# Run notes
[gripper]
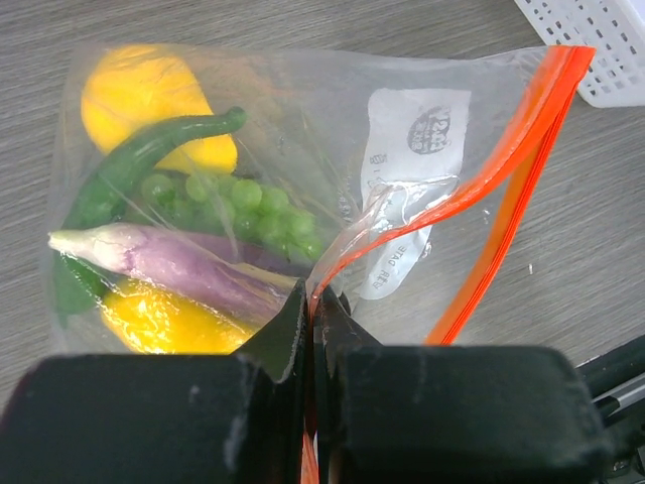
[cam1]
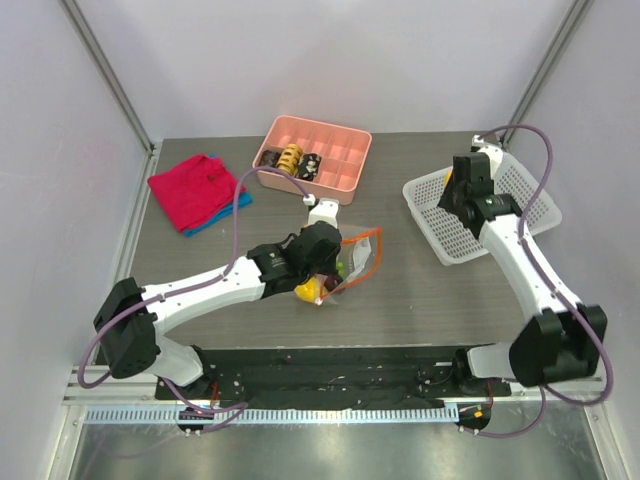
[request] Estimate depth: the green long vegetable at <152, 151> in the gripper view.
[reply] about 10.0 inches
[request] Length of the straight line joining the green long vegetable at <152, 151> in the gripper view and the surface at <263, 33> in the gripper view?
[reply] about 4.9 inches
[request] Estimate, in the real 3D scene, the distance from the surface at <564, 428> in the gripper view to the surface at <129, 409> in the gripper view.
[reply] about 1.3 inches
